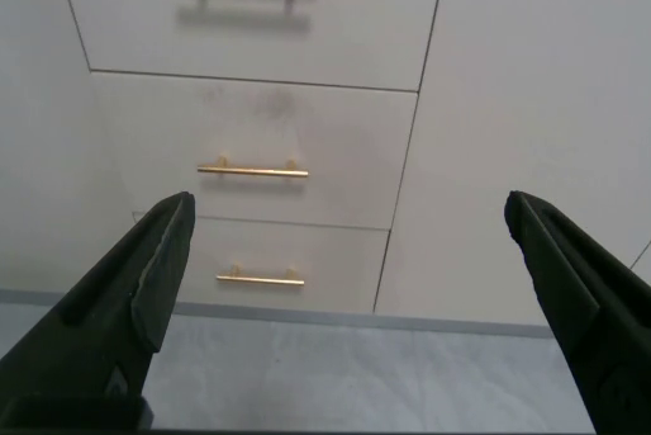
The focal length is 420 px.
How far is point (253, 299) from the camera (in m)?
0.802
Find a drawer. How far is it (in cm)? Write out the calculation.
Location: (342, 37)
Endpoints: (82, 37), (428, 37)
Size in pixels = 428 − 82 = 346 px
True size ≈ 39.4 cm
Distance = focal length × true size ÷ size in pixels = 420 × 39.4 ÷ 346 = 47.8 cm
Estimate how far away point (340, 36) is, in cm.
46.7
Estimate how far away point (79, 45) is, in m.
0.478
